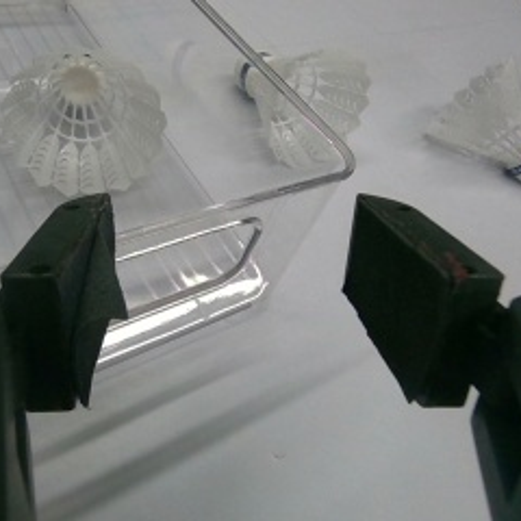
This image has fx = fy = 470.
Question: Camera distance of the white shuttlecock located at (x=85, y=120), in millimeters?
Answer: 226 millimeters

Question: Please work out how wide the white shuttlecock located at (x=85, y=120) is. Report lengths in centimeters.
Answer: 6.6 centimeters

